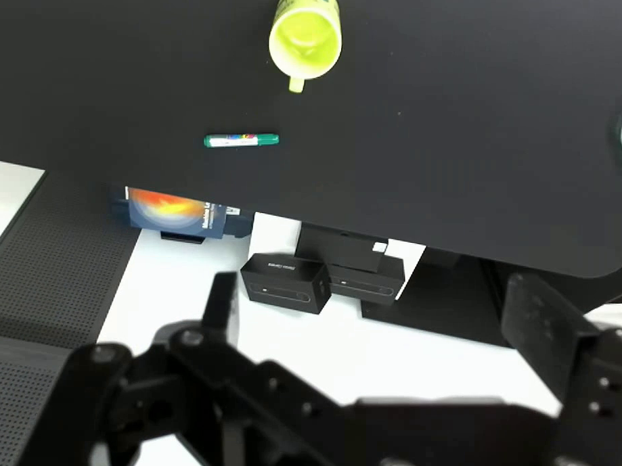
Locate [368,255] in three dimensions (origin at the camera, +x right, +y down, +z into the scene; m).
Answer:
(0.130, 0.051, 1.147)

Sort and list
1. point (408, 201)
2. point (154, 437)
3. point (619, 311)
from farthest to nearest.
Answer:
point (619, 311) → point (408, 201) → point (154, 437)

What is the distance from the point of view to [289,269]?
1.18 m

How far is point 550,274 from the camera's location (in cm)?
127.7

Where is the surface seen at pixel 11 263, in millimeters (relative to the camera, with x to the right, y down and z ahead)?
(-716, 73, 1147)

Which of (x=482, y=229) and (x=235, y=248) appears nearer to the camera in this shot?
(x=482, y=229)

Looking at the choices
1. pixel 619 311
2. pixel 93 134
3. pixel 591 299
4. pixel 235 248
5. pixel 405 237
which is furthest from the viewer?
pixel 619 311

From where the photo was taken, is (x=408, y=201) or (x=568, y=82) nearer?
(x=568, y=82)

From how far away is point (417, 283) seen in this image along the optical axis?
1428 mm

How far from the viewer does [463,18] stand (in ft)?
2.17

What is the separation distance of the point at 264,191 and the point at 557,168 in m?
0.48

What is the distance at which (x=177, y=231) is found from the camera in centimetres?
126.0

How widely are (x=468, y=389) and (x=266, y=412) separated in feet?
4.28

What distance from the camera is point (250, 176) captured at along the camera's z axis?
2.780 feet

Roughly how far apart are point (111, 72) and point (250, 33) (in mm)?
220

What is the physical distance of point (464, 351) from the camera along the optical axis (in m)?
1.35

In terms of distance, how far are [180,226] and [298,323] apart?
389 mm

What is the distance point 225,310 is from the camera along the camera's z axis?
12.8 cm

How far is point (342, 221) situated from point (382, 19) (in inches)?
14.21

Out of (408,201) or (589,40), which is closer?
(589,40)

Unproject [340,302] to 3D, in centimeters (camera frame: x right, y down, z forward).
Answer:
(7.9, 18.8, 134.5)

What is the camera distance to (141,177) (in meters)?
0.85

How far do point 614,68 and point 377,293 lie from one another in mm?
695
